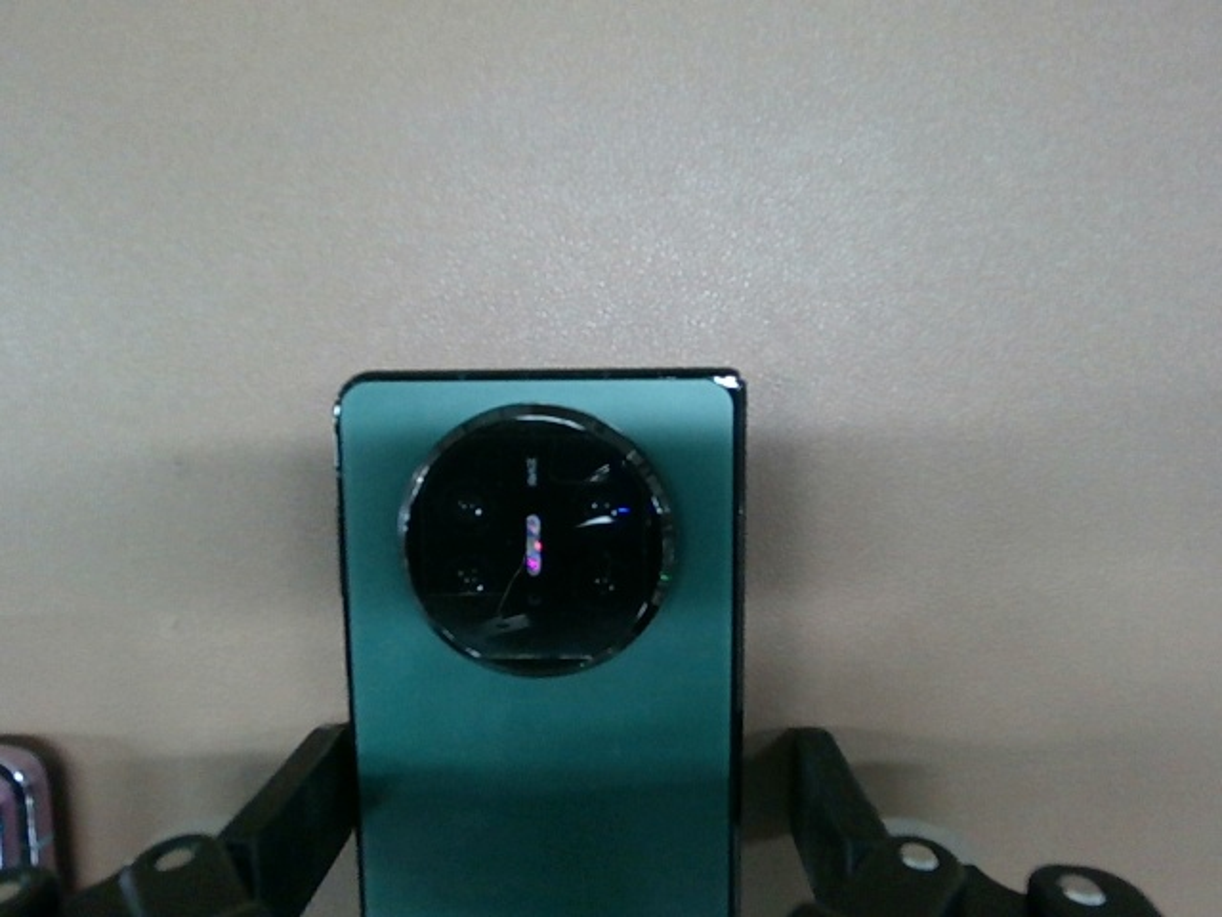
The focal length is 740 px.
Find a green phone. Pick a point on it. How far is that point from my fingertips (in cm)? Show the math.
Where the fingertips would meet: pixel (570, 746), depth ≈ 16.4 cm
Green phone: pixel (543, 652), depth ≈ 12.6 cm
Forward = object depth - fingertip depth = 12.6 - 16.4 = -3.8 cm
Right of the fingertips ≈ -0.2 cm
Down from the fingertips ≈ -3.1 cm
Total distance = √(forward² + right² + down²) = √((-3.8)² + (-0.2)² + (-3.1)²) = 4.9 cm
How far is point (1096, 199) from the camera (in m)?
0.13
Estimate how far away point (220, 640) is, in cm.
14.3
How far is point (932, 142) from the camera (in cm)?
12.9
